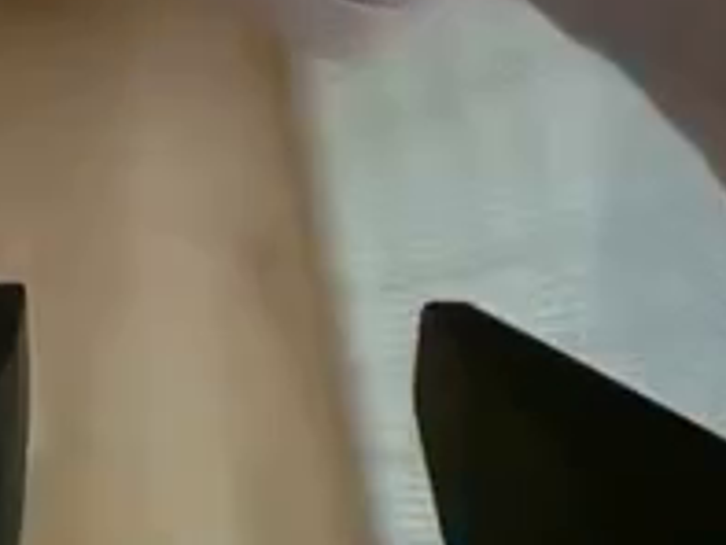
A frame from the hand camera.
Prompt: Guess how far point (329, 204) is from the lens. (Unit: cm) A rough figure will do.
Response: 34 centimeters

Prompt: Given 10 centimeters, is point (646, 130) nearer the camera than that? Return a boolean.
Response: False

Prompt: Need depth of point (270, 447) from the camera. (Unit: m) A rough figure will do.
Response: 0.31 meters

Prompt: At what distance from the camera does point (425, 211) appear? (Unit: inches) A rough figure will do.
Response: 12 inches

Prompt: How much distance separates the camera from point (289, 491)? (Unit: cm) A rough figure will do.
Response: 31 centimeters

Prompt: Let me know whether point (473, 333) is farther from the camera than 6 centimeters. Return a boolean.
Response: True

